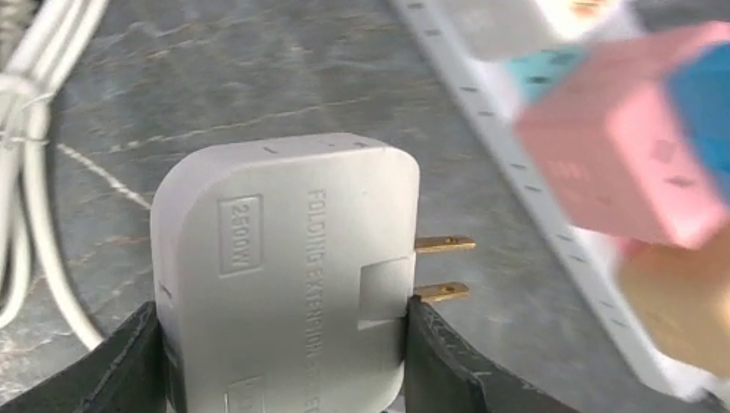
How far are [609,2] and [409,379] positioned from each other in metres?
0.148

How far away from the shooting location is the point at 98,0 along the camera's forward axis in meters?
0.223

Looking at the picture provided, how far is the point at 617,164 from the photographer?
231mm

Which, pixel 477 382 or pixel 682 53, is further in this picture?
pixel 682 53

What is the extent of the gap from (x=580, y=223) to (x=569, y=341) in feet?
0.261

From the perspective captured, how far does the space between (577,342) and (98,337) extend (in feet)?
0.765

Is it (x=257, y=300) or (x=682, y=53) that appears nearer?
(x=257, y=300)

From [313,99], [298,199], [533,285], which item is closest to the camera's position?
[298,199]

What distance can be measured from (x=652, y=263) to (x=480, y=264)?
0.238 ft

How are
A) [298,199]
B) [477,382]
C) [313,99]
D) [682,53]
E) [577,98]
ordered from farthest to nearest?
[313,99], [577,98], [682,53], [298,199], [477,382]

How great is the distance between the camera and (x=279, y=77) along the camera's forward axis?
267mm

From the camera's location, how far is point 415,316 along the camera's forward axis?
132 millimetres

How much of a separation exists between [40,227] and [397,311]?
0.495ft

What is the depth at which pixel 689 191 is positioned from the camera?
0.234 metres

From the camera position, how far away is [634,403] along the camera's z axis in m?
0.352

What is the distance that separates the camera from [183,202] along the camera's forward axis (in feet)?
0.362

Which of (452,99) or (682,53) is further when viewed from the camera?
(452,99)

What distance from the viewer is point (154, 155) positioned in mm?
250

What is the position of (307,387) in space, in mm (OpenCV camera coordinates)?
(-12, 38, 132)

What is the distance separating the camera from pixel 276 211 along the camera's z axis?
0.117 metres

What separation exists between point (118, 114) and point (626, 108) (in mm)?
183

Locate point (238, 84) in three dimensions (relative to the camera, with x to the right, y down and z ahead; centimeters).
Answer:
(-5.3, -5.0, 26.1)

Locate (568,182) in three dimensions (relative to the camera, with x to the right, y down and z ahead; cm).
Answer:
(8.0, -0.9, 26.6)
